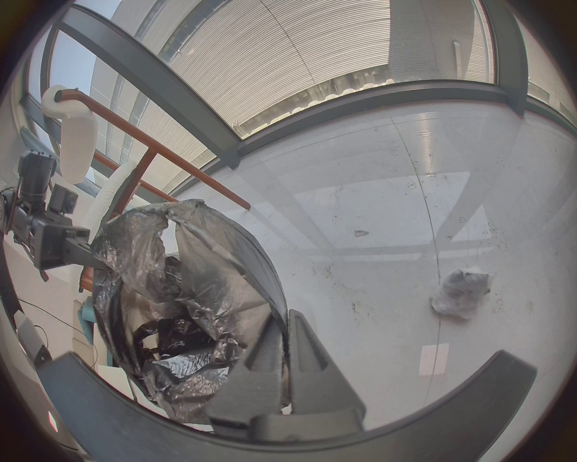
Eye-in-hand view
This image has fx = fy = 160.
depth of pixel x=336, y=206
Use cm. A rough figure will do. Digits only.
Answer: 40
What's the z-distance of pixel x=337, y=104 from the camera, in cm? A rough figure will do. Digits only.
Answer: 51
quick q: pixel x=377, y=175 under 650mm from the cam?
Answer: Yes
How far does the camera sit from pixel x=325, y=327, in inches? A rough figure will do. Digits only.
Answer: 12
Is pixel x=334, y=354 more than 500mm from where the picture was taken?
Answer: No
